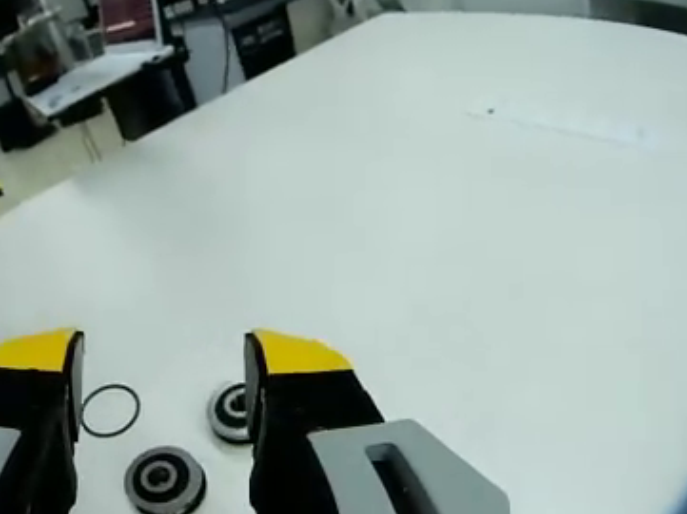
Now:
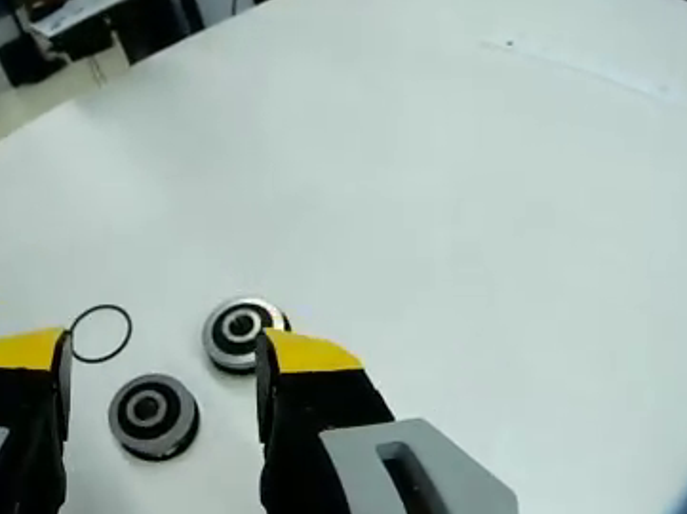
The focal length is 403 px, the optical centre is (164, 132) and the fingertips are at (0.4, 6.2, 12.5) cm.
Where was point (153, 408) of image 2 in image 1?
[164, 476]
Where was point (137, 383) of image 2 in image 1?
[149, 455]
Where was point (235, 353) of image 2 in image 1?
[236, 426]
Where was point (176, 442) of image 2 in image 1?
[185, 504]
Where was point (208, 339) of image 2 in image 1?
[212, 415]
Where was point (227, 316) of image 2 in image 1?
[228, 395]
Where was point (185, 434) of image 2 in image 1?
[193, 498]
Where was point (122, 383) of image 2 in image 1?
[135, 455]
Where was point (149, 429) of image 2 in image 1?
[161, 494]
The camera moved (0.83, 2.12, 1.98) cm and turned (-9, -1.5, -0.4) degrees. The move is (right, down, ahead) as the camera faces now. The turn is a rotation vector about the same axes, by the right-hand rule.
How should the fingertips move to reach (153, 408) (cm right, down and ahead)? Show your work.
Same point in image 1: (164, 476)
Lens distortion: too large to triangulate
Depth ≈ 15.2 cm
Right of the camera ≈ -0.5 cm
Down from the camera ≈ 12.5 cm
Offset = (right, down, depth) − fingertips = (-0.5, 12.5, 15.2) − (0.4, 6.2, 12.5) = (-0.9, 6.3, 2.7) cm
Between the fingers? no
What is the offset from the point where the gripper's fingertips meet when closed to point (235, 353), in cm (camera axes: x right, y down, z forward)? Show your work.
Same point in image 1: (236, 426)
Lens distortion: too large to triangulate
Depth ≈ 16.8 cm
Right of the camera ≈ 3.3 cm
Down from the camera ≈ 10.4 cm
Offset = (right, down, depth) − fingertips = (3.3, 10.4, 16.8) − (0.4, 6.2, 12.5) = (2.9, 4.2, 4.3) cm
Between the fingers? no
